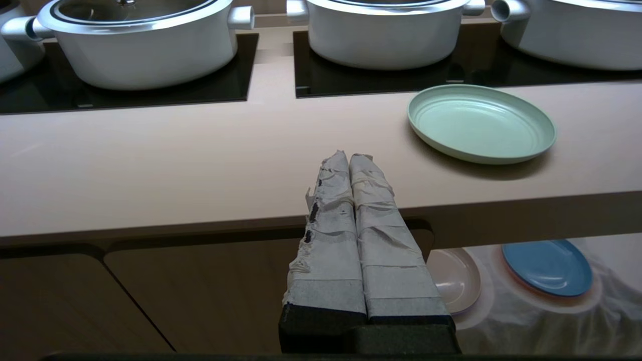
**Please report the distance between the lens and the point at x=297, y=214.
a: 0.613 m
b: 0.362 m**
b

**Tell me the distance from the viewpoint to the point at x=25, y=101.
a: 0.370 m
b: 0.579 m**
b

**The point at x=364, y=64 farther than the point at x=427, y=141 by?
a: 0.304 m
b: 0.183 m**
b

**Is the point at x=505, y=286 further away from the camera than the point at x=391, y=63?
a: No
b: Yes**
b

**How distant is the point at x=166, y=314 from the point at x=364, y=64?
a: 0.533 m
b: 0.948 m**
a

